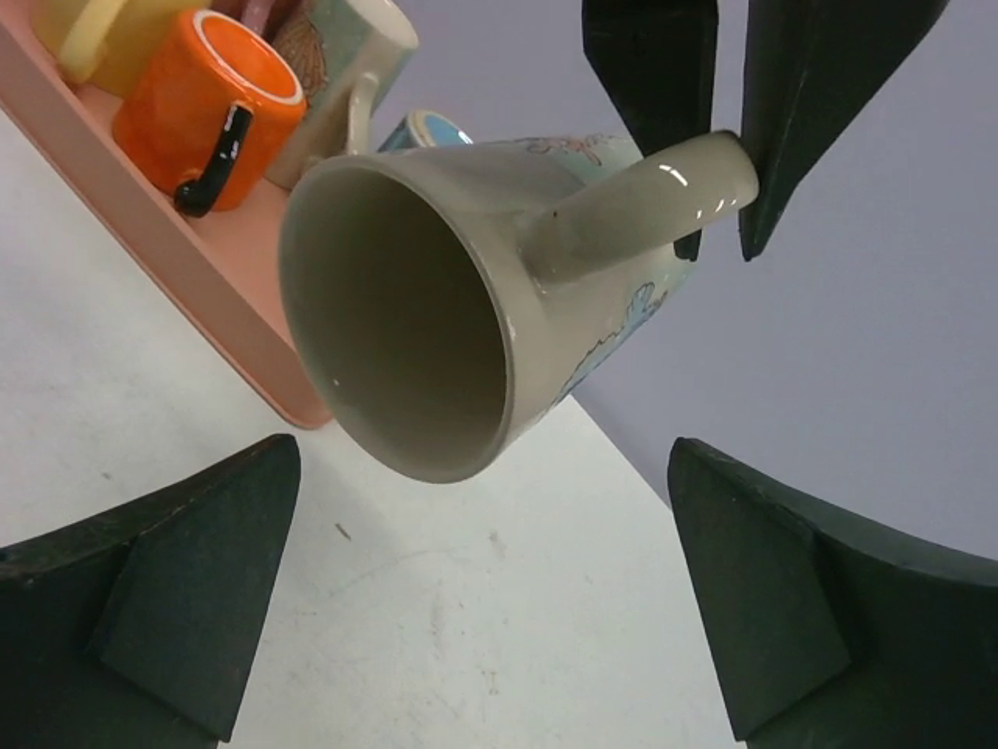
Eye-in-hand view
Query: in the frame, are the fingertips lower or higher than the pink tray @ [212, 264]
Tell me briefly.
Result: The fingertips are lower in the frame.
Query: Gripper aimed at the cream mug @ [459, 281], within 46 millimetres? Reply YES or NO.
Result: YES
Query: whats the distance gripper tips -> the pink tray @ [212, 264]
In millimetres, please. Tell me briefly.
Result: About 264 millimetres.
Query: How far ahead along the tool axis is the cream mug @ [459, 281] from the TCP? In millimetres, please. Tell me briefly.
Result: 81 millimetres or so.
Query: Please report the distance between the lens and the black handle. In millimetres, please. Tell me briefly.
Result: About 341 millimetres from the camera.
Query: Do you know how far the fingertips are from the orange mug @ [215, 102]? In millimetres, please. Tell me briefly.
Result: approx 295 millimetres
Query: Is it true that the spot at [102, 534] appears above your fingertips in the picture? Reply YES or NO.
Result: NO.
